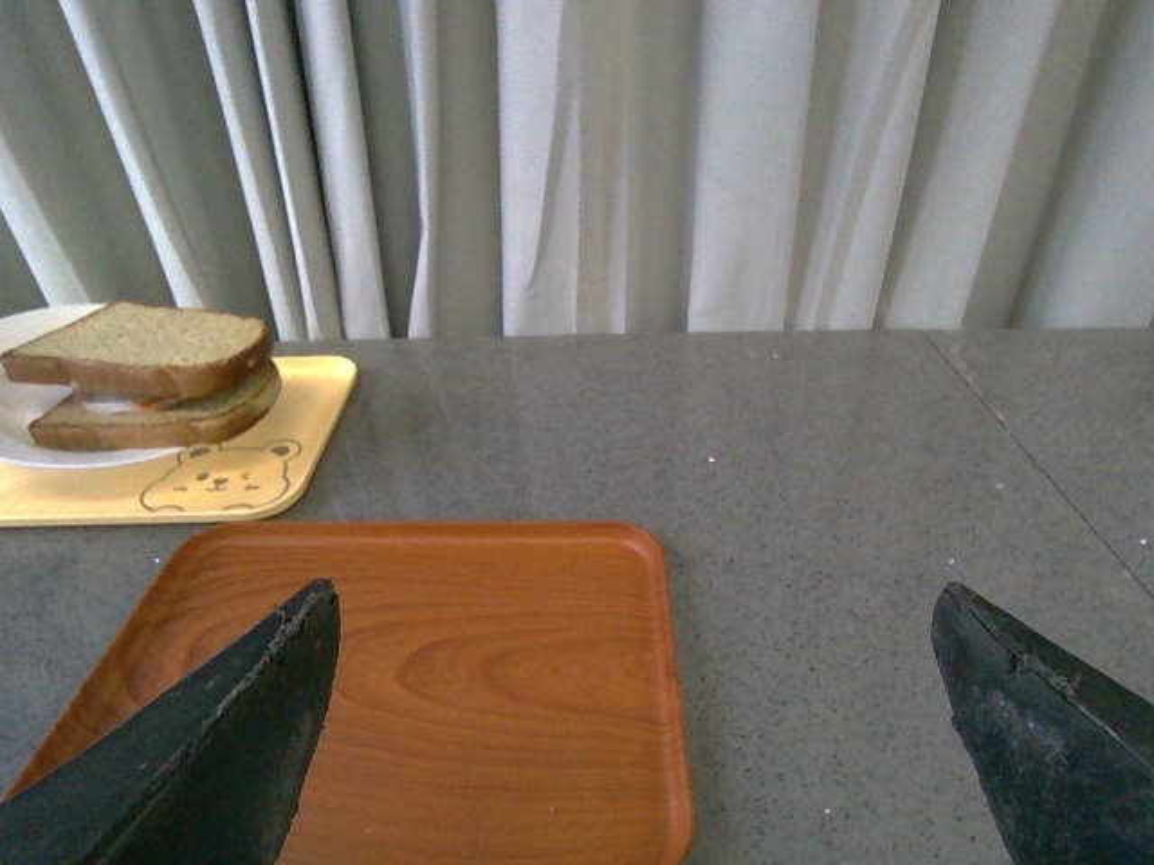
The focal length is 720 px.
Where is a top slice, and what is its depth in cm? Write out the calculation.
Position in the image: (130, 350)
Edge pixels: (29, 342), (264, 362)
Span in pixels = √((264 − 29)² + (362 − 342)²) = 236 px
Actual span ≈ 15.5 cm
Depth = focal length × actual span / span in pixels = 720 × 15.5 / 236 = 47.3 cm
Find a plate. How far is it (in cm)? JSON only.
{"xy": [22, 400], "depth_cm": 48.6}
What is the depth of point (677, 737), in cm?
34.1
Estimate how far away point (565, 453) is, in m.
0.548
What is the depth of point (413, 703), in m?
0.362
